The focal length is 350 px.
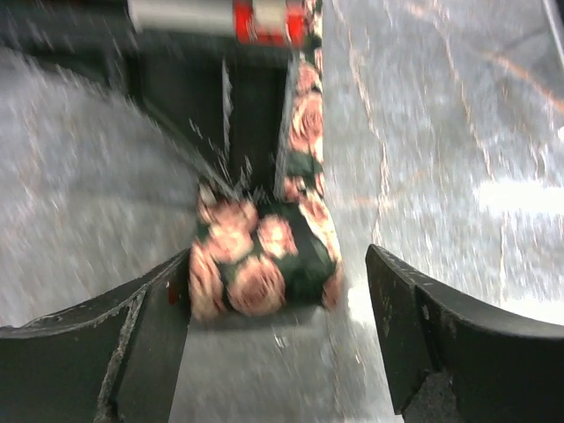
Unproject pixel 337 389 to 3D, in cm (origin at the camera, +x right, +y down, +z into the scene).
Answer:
(2.2, 7.8, 15.2)

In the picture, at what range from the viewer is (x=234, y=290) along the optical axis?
12.1 centimetres

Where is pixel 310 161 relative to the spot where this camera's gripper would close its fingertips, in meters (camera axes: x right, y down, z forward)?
(0.013, -0.043, 0.018)

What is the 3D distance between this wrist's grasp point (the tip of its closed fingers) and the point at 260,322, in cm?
3.5

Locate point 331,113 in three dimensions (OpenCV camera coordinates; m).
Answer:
(0.027, -0.061, 0.211)

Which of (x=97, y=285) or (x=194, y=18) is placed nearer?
(x=194, y=18)

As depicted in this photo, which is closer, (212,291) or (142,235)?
(212,291)

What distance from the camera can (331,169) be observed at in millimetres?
195

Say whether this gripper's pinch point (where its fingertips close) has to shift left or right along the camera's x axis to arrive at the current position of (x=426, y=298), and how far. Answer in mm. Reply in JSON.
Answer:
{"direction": "right", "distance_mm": 38}

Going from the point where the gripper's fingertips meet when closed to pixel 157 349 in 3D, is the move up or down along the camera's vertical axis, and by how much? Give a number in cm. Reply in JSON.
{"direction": "down", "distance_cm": 2.2}

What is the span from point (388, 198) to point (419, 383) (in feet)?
0.381

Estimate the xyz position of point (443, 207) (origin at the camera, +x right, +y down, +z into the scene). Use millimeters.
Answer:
(88, -3, 195)

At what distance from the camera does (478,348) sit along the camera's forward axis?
6.4 cm

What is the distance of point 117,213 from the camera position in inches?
6.69

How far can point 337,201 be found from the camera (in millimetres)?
188

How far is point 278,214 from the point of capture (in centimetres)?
14.0

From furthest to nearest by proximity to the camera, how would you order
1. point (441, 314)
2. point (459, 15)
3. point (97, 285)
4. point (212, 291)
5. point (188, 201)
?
point (459, 15), point (188, 201), point (97, 285), point (212, 291), point (441, 314)

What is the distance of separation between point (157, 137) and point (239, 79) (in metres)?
0.089

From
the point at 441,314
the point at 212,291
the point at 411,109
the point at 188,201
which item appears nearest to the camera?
the point at 441,314

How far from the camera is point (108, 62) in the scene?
11.1 cm

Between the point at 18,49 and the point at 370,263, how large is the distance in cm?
14.4

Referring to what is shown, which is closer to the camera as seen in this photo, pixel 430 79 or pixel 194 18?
pixel 194 18

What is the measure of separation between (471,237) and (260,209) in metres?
0.123

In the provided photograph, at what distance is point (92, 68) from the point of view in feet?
0.368

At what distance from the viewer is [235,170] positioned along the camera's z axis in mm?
144

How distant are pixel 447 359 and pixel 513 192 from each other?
0.169 meters

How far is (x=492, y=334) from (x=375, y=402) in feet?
0.363
